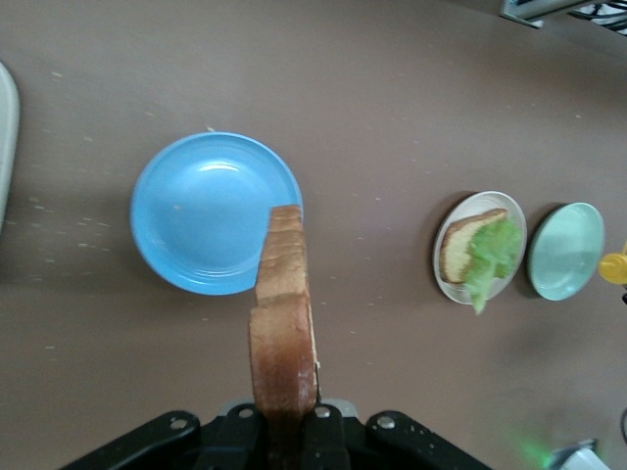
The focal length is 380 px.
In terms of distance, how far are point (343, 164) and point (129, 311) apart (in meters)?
0.334

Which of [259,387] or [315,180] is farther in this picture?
[315,180]

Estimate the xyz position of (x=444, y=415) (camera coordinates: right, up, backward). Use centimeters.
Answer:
(25.1, -34.7, -74.2)

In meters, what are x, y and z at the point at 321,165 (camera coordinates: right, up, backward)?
(0.007, 0.099, -0.514)

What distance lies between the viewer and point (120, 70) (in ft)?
1.305

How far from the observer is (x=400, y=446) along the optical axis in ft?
0.323

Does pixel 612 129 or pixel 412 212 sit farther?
pixel 612 129

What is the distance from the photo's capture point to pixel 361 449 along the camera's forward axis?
0.347 ft

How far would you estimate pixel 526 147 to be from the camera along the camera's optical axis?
651 mm

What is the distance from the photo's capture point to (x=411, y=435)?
103 mm

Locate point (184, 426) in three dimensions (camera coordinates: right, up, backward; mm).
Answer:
(-38, -54, -108)

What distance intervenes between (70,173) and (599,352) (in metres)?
1.128

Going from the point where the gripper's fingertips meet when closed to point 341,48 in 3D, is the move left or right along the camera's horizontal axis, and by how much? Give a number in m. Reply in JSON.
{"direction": "right", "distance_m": 0.042}

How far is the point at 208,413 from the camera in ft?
1.772

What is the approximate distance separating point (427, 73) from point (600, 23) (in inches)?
14.34

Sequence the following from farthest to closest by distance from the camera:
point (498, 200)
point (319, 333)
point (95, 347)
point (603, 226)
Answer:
point (603, 226), point (498, 200), point (319, 333), point (95, 347)

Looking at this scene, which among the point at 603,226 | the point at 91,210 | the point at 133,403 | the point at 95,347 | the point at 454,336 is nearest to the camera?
the point at 91,210

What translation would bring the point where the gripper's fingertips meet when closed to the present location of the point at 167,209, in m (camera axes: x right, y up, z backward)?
(-0.165, 0.098, -0.280)

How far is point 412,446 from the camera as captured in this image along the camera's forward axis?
0.098m

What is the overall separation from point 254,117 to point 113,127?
157mm

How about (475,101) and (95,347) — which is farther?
(475,101)

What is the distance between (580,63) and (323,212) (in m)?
0.533

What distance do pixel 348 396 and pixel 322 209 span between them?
324mm

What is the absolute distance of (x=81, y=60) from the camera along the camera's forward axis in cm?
38.2

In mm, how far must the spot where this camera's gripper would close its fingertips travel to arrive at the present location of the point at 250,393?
437

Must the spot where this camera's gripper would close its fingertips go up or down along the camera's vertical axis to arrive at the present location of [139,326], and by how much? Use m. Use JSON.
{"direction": "down", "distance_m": 0.047}

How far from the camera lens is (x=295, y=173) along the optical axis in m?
0.503
